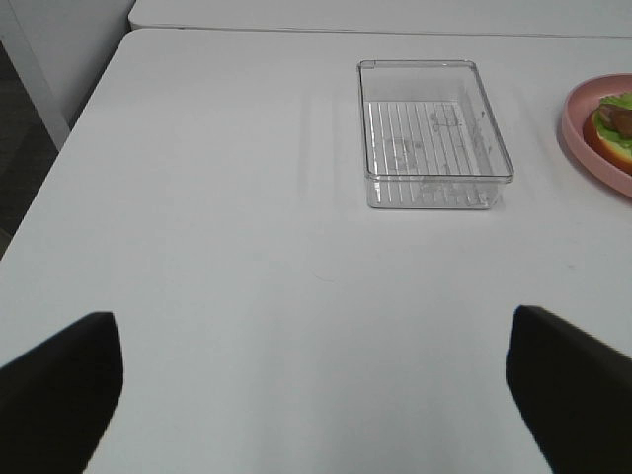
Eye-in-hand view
Operator: As seen in the photo, which lies farther from the camera: point (260, 408) or point (554, 22)?
1. point (554, 22) 2. point (260, 408)
Robot: 1. point (554, 22)
Operator: Give the depth of point (313, 197) relative to the camera.
1. 0.488 m 2. 0.331 m 3. 0.224 m 4. 0.721 m
Robot: 1. 0.488 m
Operator: Camera distance of point (451, 276)?
1. 0.095 m 2. 0.202 m 3. 0.427 m
Robot: 3. 0.427 m
Operator: How far back from the lens is point (92, 64)?
1. 0.638 m 2. 1.311 m
Robot: 1. 0.638 m
Operator: So is point (600, 119) further from the camera than 0.9 m, would you say?
1. No 2. Yes
Robot: 1. No
Operator: Give me the range from the camera to point (148, 94).
1. 0.931 m 2. 0.384 m 3. 0.598 m 4. 1.449 m
Robot: 3. 0.598 m
